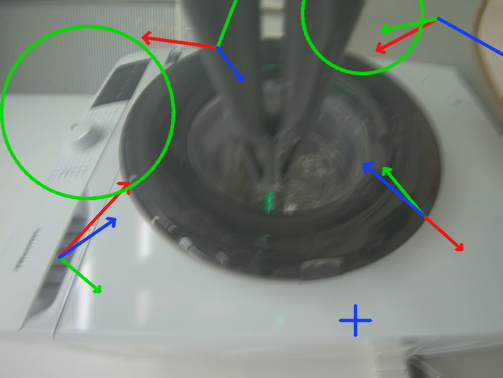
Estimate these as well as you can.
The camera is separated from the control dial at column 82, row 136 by 0.441 metres.
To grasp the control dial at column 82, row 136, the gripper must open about 0.057 metres.
